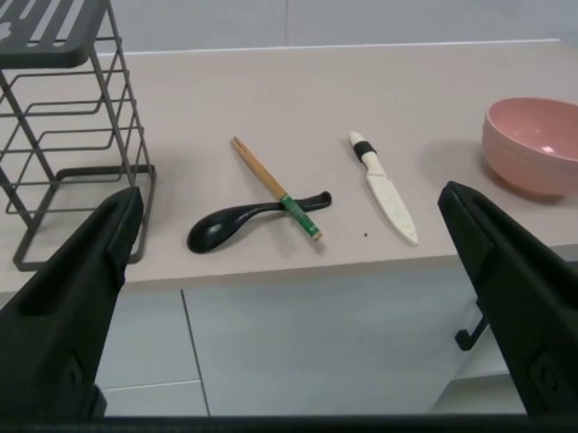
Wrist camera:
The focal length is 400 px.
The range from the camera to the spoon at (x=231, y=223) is 38.4 cm.
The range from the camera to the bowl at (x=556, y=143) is 51.3 cm.
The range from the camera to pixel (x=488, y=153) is 47.4 cm.
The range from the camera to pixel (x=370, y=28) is 83.0 cm.
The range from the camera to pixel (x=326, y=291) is 41.8 cm.
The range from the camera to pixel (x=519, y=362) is 9.3 cm.
